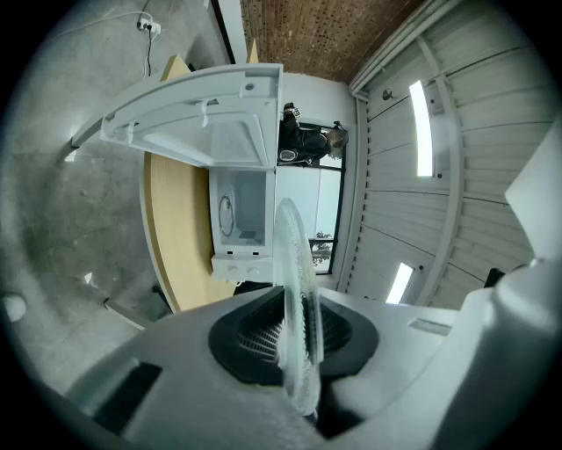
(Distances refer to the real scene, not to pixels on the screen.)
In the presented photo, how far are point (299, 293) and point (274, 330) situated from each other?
0.127 feet

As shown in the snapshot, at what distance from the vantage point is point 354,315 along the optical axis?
0.06 metres

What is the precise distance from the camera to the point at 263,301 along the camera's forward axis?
8.2 centimetres

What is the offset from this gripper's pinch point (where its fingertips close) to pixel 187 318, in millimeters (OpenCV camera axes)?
(-61, 0, -55)

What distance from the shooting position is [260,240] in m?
0.56

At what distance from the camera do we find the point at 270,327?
84mm

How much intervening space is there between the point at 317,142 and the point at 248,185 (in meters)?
0.99

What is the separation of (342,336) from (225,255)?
0.51 metres

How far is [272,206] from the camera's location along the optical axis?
0.47 meters

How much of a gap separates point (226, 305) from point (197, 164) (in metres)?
0.38

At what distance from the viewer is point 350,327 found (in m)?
0.05

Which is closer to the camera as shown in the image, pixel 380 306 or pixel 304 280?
pixel 380 306

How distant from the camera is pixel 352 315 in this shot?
60mm

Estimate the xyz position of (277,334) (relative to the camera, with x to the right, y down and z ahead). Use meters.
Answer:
(-0.005, 0.092, 0.092)

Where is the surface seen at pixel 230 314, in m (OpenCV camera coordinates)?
(-0.030, 0.053, 0.065)

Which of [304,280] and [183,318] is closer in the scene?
[183,318]

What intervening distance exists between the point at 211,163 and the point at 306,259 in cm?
38.6

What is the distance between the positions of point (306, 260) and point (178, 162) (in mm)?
380

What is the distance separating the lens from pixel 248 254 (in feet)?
1.66

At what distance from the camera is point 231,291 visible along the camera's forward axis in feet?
2.42

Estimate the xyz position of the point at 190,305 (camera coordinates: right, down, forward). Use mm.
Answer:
(-288, 258, 329)

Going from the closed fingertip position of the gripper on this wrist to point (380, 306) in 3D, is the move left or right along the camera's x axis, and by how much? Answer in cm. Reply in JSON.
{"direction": "right", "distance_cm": 5.2}

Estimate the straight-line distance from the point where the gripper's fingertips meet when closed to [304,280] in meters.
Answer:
0.02
